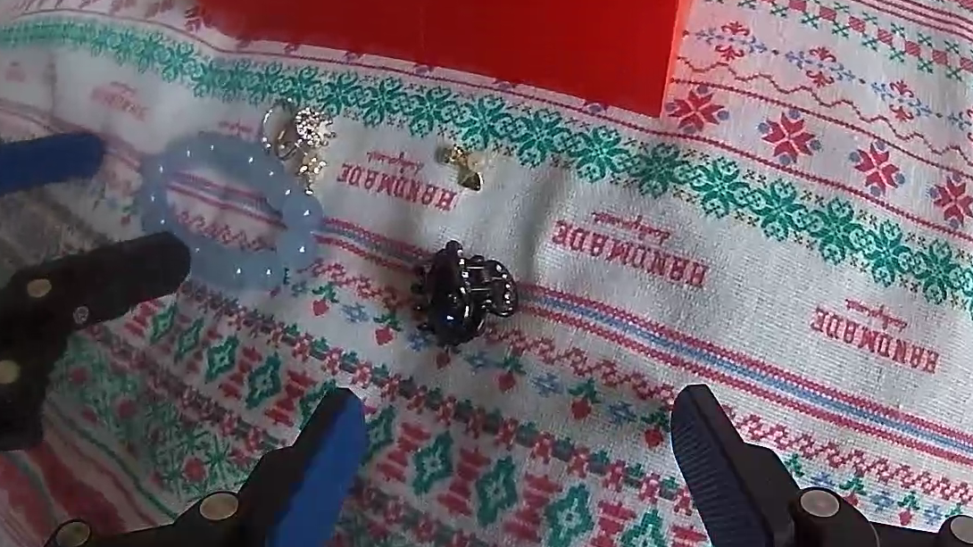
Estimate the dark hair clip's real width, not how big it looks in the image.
2.3cm
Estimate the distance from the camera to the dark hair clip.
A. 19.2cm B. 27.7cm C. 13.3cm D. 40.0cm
C. 13.3cm
